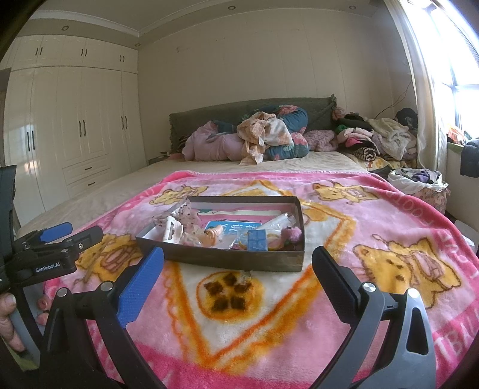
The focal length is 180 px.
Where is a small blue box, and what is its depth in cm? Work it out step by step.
Position in the image: (257, 237)
Opposite edges: (247, 240), (266, 240)
Size in pixels = 266 - 247 = 19 px
Physical size ~ 2.9 cm
Depth = focal length * physical size / size in pixels = 180 * 2.9 / 19 = 27.5 cm
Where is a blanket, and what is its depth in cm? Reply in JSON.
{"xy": [278, 342], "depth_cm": 14.7}
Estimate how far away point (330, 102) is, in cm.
174.9
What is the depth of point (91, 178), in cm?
186.8
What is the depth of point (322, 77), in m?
1.779
